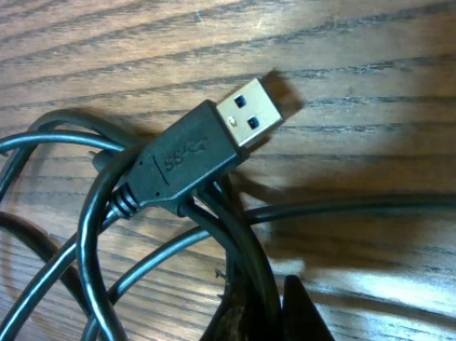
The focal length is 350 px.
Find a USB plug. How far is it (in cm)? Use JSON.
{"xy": [243, 117], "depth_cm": 8.3}
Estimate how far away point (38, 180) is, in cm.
13.4
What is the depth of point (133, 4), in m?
0.098
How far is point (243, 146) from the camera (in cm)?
8.5
